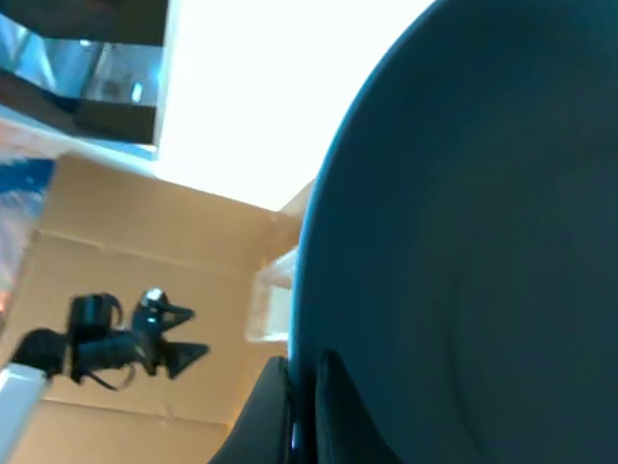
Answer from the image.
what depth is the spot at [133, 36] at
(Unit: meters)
The depth is 0.773 meters.
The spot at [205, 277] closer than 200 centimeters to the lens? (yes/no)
Yes.
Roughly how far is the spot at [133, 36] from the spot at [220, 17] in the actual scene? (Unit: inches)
That's roughly 9.7 inches.
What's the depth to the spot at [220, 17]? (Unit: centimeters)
Its depth is about 62.0 centimeters.
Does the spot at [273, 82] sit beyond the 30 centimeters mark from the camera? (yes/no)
Yes.
